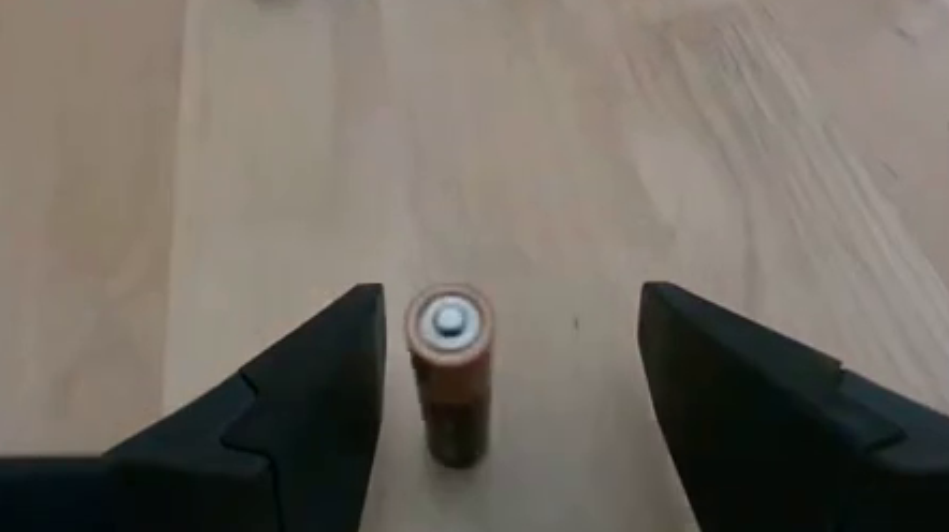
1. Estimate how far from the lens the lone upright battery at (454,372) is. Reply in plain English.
Roughly 7.6 cm.
